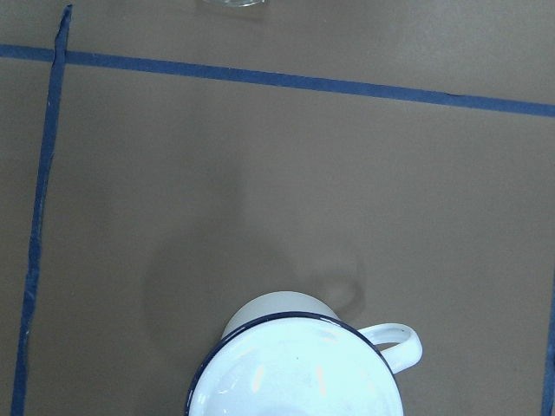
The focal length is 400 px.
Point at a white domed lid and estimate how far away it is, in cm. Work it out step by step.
Position in the image: (305, 364)
Edges: (202, 364), (386, 364)
Apparent size = 386 − 202 = 184 px
True size ≈ 9.0 cm
Depth = focal length × true size / apparent size = 400 × 9.0 / 184 = 19.6 cm
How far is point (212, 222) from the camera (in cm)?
30.3
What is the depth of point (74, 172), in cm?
30.0
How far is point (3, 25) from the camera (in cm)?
30.1
